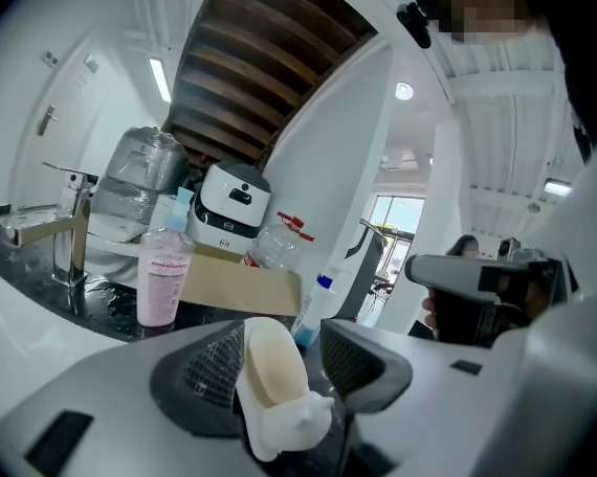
how far pixel x=284, y=106 from pixel x=382, y=226
[A] 1.20 m
[B] 7.51 m
[C] 2.22 m
[D] 4.08 m
B
Quick sanity check: pixel x=206, y=154 more than 2.6 m out from the camera?
[A] No
[B] Yes
A
Of pixel x=159, y=289 and pixel x=356, y=187, which has the smaller depth?
[A] pixel x=159, y=289
[B] pixel x=356, y=187
A
From where the camera sits, does pixel x=398, y=122 lie nearer than pixel x=284, y=106?
[A] No
[B] Yes
A
